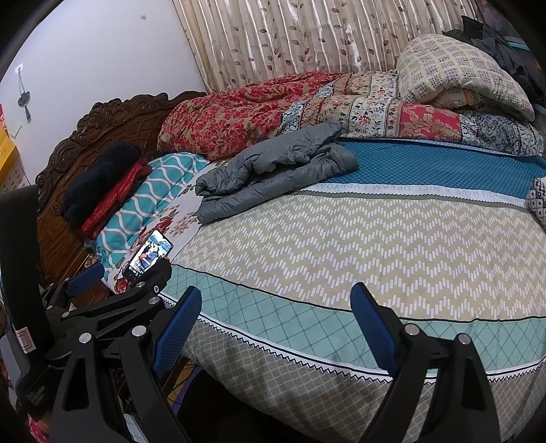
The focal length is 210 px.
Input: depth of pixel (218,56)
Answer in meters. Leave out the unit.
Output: 1.069
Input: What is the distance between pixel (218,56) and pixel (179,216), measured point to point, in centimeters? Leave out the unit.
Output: 128.0
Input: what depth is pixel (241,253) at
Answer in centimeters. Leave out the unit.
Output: 42.3
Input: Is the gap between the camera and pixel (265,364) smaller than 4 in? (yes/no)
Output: no
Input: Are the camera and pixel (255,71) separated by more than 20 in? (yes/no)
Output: yes
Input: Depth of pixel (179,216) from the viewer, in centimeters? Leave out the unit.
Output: 66.0
